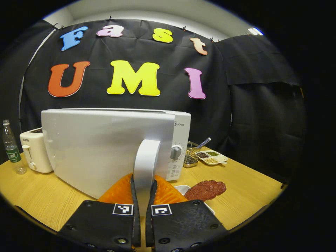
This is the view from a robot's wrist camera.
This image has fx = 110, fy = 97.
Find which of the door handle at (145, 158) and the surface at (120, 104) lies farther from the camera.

The surface at (120, 104).

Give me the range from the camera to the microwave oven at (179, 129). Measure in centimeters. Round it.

~27 centimeters.

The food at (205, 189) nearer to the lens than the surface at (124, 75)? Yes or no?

Yes.

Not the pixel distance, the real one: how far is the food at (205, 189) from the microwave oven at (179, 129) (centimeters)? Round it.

~17 centimeters.

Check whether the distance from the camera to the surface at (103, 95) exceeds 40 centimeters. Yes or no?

Yes.

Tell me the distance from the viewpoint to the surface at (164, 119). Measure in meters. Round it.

~0.13 meters.

